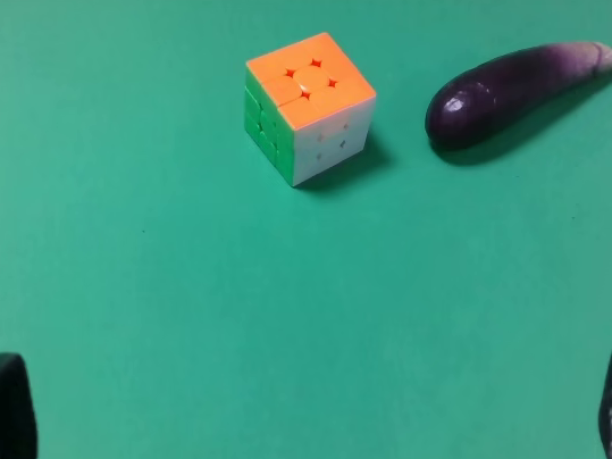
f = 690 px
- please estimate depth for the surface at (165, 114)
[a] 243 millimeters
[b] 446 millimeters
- [b] 446 millimeters
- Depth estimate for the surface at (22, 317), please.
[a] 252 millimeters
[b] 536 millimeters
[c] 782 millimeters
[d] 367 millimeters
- [d] 367 millimeters
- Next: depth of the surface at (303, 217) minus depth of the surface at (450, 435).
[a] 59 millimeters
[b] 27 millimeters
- [a] 59 millimeters
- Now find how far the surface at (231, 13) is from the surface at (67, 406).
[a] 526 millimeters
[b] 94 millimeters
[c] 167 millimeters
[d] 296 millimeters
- [d] 296 millimeters
